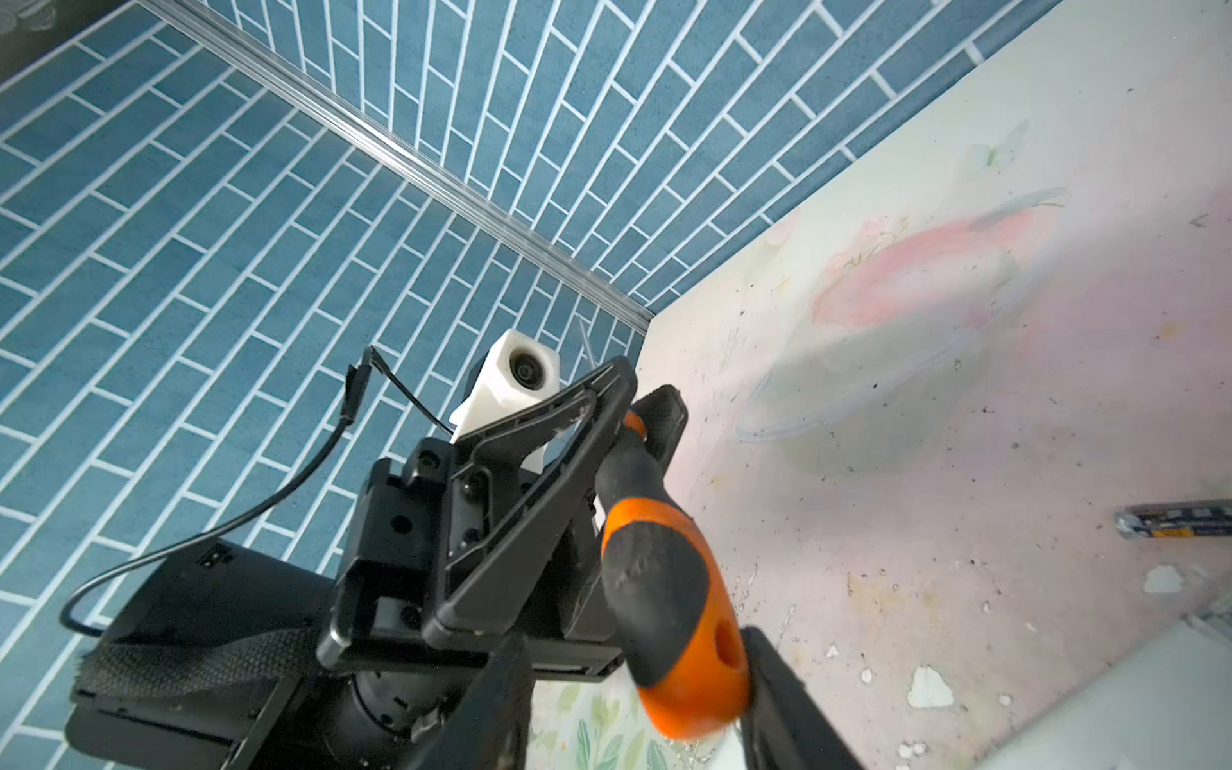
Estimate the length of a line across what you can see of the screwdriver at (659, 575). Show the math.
Physical span ≈ 2.3 cm
Opposite edges: (606, 595), (713, 557)
Apparent span = √((713 - 606)² + (595 - 557)²) = 114 px
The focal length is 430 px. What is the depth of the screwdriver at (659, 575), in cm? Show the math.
Distance = focal length · physical span / apparent span = 430 · 2.3 / 114 = 8.7 cm
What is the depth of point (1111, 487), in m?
0.19
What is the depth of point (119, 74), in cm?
55.2
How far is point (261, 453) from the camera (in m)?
0.53
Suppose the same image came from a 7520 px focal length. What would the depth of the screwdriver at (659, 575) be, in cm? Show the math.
Distance = focal length · physical span / apparent span = 7520 · 2.3 / 114 = 151.7 cm
